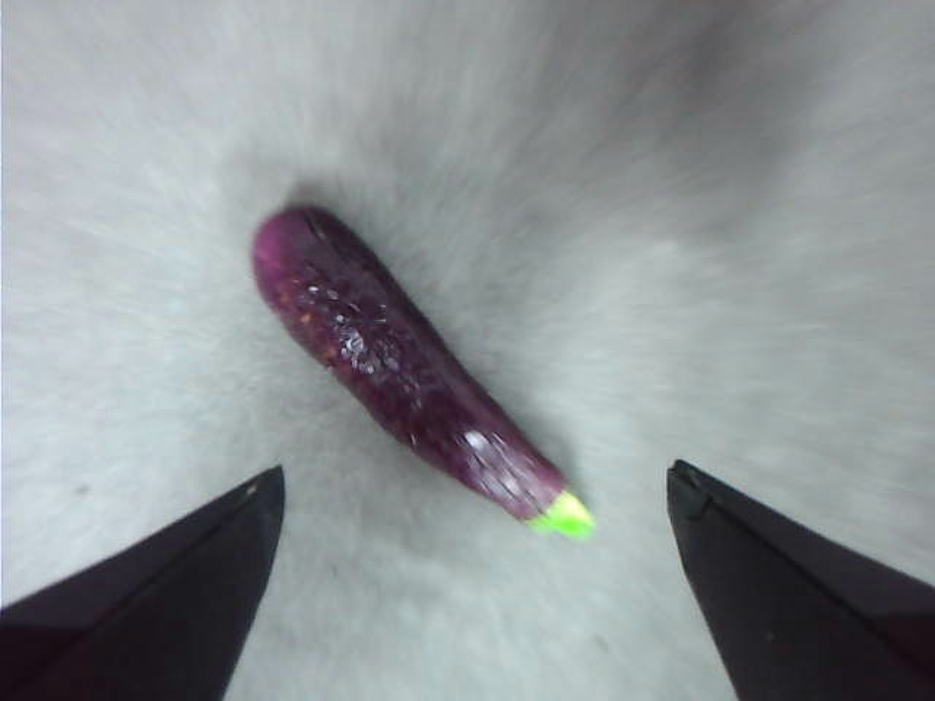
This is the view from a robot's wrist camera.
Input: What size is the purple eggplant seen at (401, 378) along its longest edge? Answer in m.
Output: Somewhere around 0.156 m.
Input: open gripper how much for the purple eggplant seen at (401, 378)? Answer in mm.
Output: Approximately 38 mm.
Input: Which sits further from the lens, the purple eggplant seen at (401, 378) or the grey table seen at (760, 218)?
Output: The grey table is further away.
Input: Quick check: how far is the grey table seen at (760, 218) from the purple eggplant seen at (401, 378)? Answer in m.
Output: Roughly 0.167 m in a straight line.
